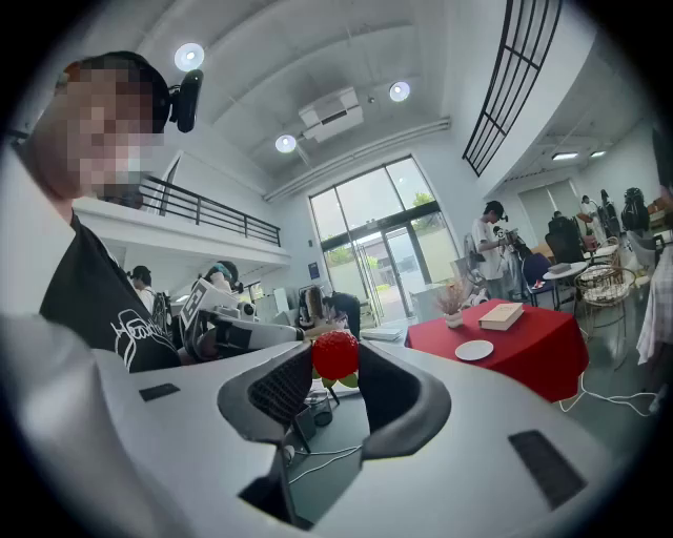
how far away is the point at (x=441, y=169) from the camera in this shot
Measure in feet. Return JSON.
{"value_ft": 11.7}
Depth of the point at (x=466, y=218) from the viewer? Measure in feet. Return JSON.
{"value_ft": 10.8}
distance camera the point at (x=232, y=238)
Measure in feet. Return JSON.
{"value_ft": 10.4}
